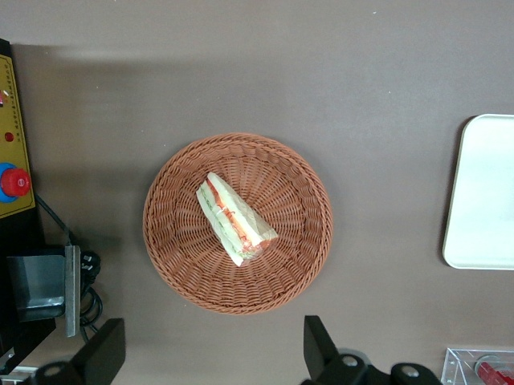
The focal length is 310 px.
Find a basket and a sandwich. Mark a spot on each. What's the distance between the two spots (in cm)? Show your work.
Basket: at (181, 265), depth ~ 52.1 cm
Sandwich: at (236, 220), depth ~ 43.0 cm
Difference across the image ~ 12.8 cm
Depth difference = 52.1 - 43.0 = 9.1 cm
Distance = sqrt(difference across the image**2 + depth difference**2) = sqrt(12.8**2 + 9.1**2) = 15.7 cm
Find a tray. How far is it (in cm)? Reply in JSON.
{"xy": [482, 192], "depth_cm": 52.6}
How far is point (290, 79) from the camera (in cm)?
48.9
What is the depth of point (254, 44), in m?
0.48
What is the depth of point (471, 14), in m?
0.47
